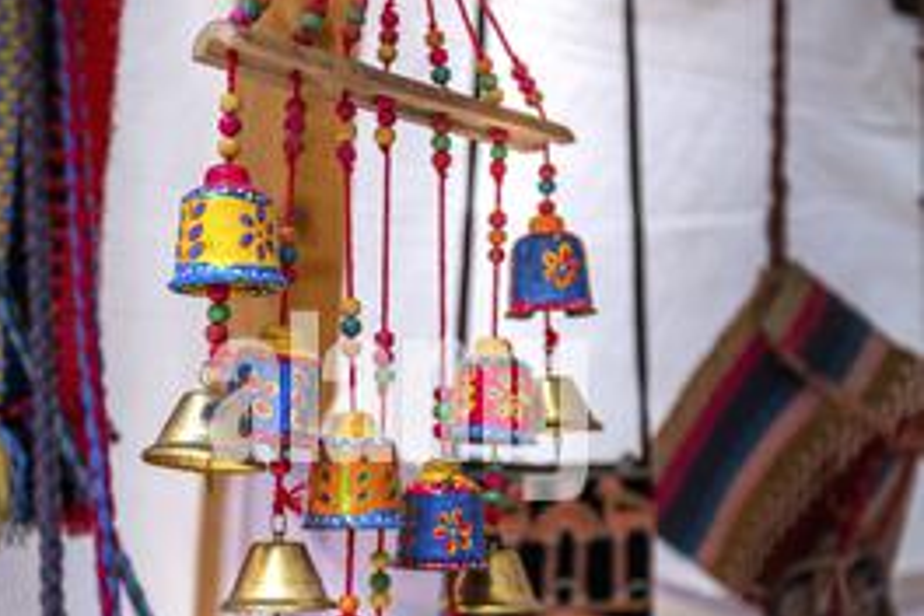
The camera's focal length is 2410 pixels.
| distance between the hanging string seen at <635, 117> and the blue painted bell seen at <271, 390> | 0.70 m |
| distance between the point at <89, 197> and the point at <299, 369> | 0.41 m |
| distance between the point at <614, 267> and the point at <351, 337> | 0.64 m |
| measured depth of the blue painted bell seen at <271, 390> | 1.10 m |
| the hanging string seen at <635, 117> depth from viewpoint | 1.72 m |
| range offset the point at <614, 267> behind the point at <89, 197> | 0.27 m |
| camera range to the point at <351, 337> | 1.13 m |
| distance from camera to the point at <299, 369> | 1.10 m |
